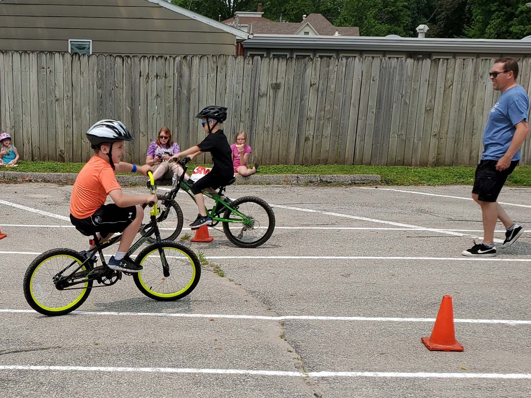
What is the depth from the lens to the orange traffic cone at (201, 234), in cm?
827.3
